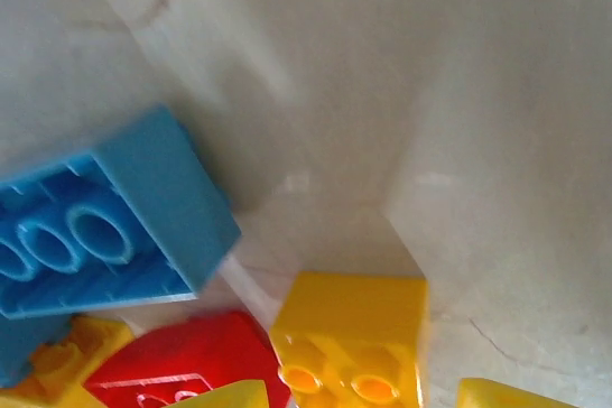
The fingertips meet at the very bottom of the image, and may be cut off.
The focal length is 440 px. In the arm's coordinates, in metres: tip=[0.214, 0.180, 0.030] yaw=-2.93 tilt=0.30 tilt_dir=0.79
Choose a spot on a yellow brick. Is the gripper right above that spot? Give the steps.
Yellow brick: pixel (354, 342)
Spot straight below the gripper: (362, 397)
Offset right in the picture ≈ -0.002 m
Offset up in the picture ≈ 0.015 m
Picture right, in the arm's axes = (cos(yaw), sin(yaw)) = (cos(-2.93), sin(-2.93)) = (-0.978, -0.210)
Picture up, in the arm's axes = (-sin(yaw), cos(yaw)) = (0.210, -0.978)
Move = offset right × picture right + offset up × picture up = -0.002 × (-0.978, -0.210) + 0.015 × (0.210, -0.978) = (0.005, -0.014) m
New position = tip + move = (0.214, 0.180) + (0.005, -0.014) = (0.219, 0.166) m
Length of the move = √(0.005² + (-0.014)²) = 0.015 m
Lined up (within 0.02 m)? 0.015 < 0.02, so yes
